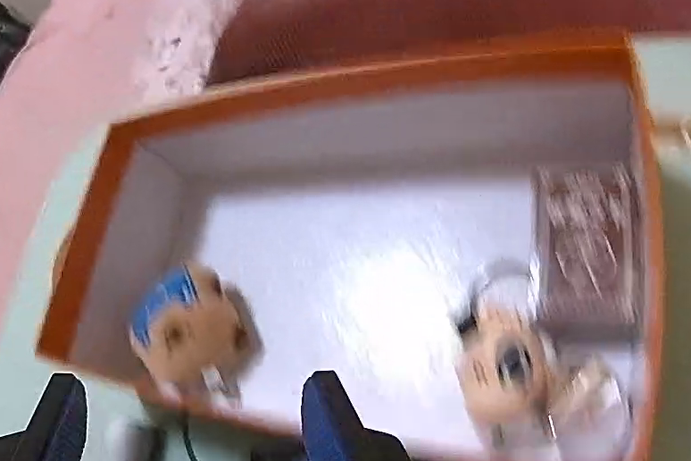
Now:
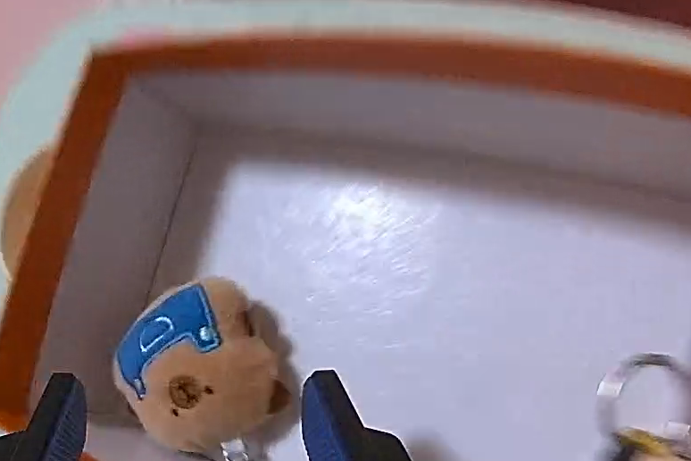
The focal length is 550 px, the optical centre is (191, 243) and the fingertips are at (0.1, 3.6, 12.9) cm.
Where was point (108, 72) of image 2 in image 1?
[121, 140]
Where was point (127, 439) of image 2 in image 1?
[139, 386]
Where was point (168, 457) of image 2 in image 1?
[167, 390]
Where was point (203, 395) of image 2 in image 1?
[188, 338]
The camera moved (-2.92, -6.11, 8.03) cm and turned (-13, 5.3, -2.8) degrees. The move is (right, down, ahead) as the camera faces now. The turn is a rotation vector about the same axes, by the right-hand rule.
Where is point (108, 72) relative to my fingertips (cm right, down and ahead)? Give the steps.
Match in image 1: (121, 140)
Lens distortion: small
With the camera's turn undone = (121, 140) rotated by (13, -5.3, 2.8) degrees = (70, -5)
Disparity in y = -5 − 72 = -77 px
Pixels from centre = -5 − 243 = -248 px
Depth = (focal length × move down − pixels from centre × move ahead) / disparity = (550 × (-6.11) − (-248) × 8.03) / (-77) = (-3360.5 − (-1991.44)) / (-77) = -1369.06 / (-77) = 17.8 cm
Right of the camera ≈ -2.8 cm
Down from the camera ≈ -5.8 cm
From the fingertips = (right, down, depth) − fingertips = (-2.8, -5.8, 17.8) − (0.1, 3.6, 12.9) = (-2.9, -9.4, 4.9) cm
If I closed now, would that point be between the fingertips? no
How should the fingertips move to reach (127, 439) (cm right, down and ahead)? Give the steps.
Match in image 1: (139, 386)
Lens distortion: small
With the camera's turn undone = (139, 386) rotated by (13, -5.3, 2.8) degrees = (86, 255)
Disparity in y = 255 − 439 = -184 px
Pixels from centre = 255 − 243 = 12 px
Depth = (focal length × move down − pixels from centre × move ahead) / disparity = (550 × (-6.11) − 12 × 8.03) / (-184) = (-3360.5 − 96.36) / (-184) = -3456.86 / (-184) = 18.8 cm
Right of the camera ≈ -2.3 cm
Down from the camera ≈ 7.0 cm
From the fingertips = (right, down, depth) − fingertips = (-2.3, 7.0, 18.8) − (0.1, 3.6, 12.9) = (-2.4, 3.4, 5.9) cm
If I closed now, would that point be between the fingertips? no
